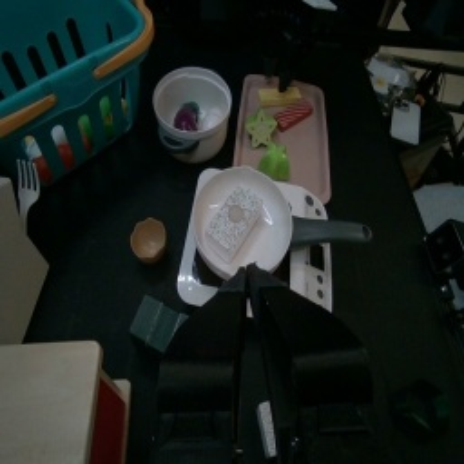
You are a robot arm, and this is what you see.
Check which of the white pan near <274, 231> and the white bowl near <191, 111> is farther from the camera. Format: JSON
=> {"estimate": "white bowl"}
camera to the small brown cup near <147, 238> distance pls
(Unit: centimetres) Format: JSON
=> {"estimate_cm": 36.3}
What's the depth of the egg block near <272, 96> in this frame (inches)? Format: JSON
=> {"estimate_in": 20.0}
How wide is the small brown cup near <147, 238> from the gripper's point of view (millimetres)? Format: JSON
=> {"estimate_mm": 45}
